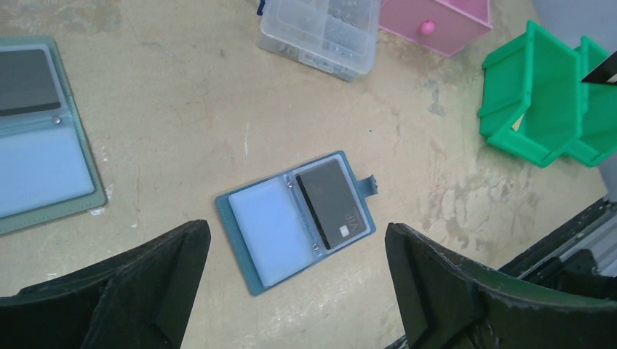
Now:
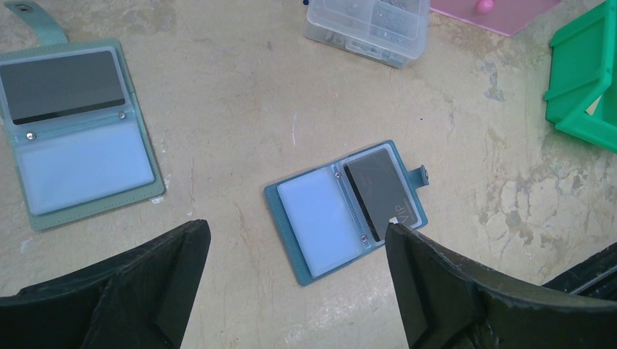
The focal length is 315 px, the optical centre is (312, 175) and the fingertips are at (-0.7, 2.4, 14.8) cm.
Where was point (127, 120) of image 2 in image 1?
[63, 125]
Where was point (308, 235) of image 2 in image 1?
[260, 245]
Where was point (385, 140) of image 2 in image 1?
[336, 151]
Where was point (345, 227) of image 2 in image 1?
[297, 236]
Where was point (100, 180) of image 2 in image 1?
[28, 191]
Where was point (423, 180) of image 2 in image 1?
[373, 189]
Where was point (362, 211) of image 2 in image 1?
[313, 220]
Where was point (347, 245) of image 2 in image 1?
[299, 253]
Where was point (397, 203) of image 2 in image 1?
[347, 212]
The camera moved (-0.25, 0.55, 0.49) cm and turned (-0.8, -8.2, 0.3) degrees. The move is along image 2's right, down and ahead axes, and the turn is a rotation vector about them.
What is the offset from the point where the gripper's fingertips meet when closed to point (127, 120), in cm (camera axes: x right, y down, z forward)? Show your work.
Match in image 1: (63, 125)
Lens distortion: small
Corrected for the turn = (63, 125) rotated by (0.8, 8.2, -0.3) degrees = (129, 126)
Shift in y = 126 - 120 = 6 px, too small to triangulate
Estimated depth ≈ 28.7 cm
Right of the camera ≈ -17.0 cm
Down from the camera ≈ -5.1 cm
From the fingertips = (right, down, depth) - fingertips = (-17.0, -5.1, 28.7) - (-0.7, 2.4, 14.8) = (-16.3, -7.5, 13.9) cm
Between the fingers? no
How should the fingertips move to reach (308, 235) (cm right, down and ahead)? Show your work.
Match in image 1: (260, 245)
Lens distortion: small
Corrected for the turn = (260, 245) rotated by (0.8, 8.2, -0.3) degrees = (306, 240)
Shift in y = 240 - 235 = 5 px, too small to triangulate
Estimated depth ≈ 30.8 cm
Right of the camera = (x - centre x) * depth / focal length = (308 - 312) * 30.8 / 315 = -0.4 cm
Down from the camera = (y - centre y) * depth / focal length = (235 - 175) * 30.8 / 315 = 5.9 cm
From the fingertips = (right, down, depth) - fingertips = (-0.4, 5.9, 30.8) - (-0.7, 2.4, 14.8) = (0.3, 3.5, 16.0) cm
Between the fingers? no
